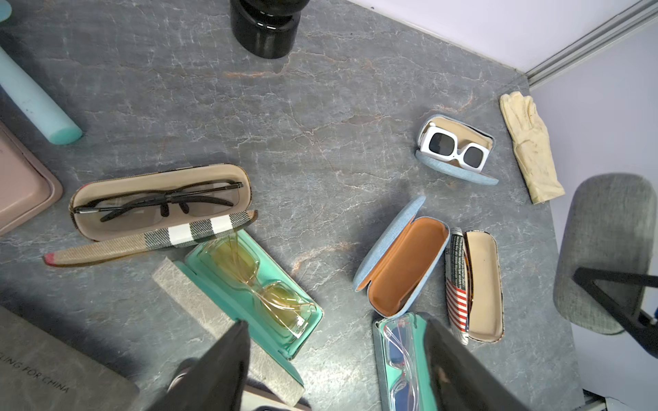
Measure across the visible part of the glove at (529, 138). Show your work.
Actual size ≈ 24.2 cm
Opposite edges: (515, 92), (548, 200)
Size in the image = √((548 - 515)² + (200 - 92)²) = 113 px
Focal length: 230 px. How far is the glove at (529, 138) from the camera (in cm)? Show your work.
Depth = focal length · actual size / size in the image = 230 · 24.2 / 113 = 49.3 cm
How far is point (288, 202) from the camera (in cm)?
31.3
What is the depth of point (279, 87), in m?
0.337
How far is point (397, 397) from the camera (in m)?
0.299
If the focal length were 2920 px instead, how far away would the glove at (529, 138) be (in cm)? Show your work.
Depth = focal length · actual size / size in the image = 2920 · 24.2 / 113 = 625.3 cm
